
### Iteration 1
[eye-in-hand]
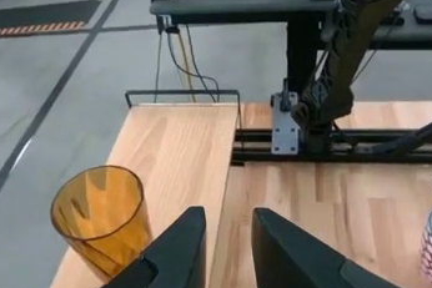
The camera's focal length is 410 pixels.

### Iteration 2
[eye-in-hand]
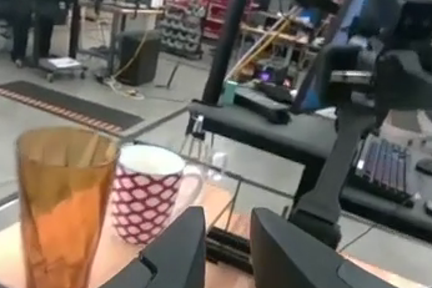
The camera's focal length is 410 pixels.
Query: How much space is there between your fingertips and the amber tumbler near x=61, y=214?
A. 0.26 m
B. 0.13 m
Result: A
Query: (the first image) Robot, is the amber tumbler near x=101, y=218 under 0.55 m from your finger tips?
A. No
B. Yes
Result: B
